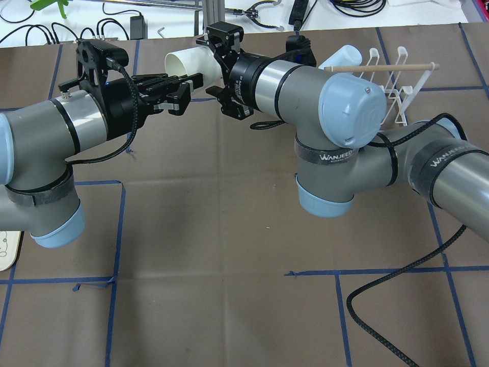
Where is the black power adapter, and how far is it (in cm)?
(138, 25), 121.7 cm
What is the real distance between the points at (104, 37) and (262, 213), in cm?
80.0
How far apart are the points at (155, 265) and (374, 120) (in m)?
0.57
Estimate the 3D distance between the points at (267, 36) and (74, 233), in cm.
84.5
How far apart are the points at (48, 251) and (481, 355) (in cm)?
93.8
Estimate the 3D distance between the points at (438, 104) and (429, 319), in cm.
55.2
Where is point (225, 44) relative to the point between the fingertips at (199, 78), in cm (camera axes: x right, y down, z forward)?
4.1, -3.3, -5.8
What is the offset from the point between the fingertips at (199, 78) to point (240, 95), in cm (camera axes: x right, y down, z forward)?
6.2, 4.5, -7.1
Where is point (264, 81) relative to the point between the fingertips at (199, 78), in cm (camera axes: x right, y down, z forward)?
8.9, 3.8, -11.7
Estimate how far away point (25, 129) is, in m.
0.41
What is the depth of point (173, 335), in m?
0.74
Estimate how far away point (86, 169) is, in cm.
91.2
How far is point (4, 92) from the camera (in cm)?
104.0
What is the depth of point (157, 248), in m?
0.82
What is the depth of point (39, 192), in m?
0.44
